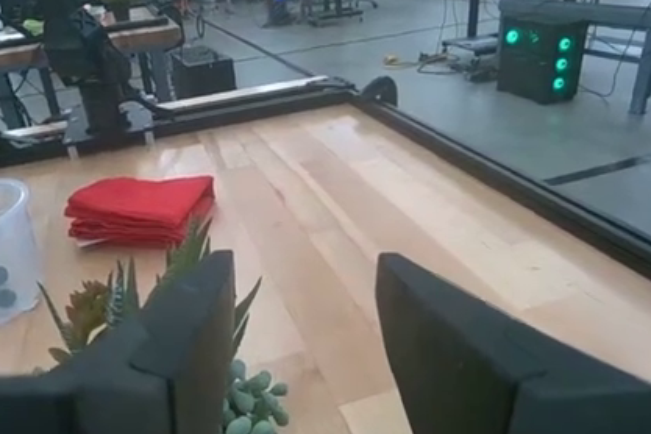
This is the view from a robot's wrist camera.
What is the distance between the camera and the red cloth at (127, 211)? Round it. Use a full sentence.
=> The distance between the lens and the red cloth at (127, 211) is 47 centimeters.
Give me a length estimate for the red cloth at (127, 211). Round it. Use a full sentence.
=> The longest measurement of the red cloth at (127, 211) is around 14 centimeters.
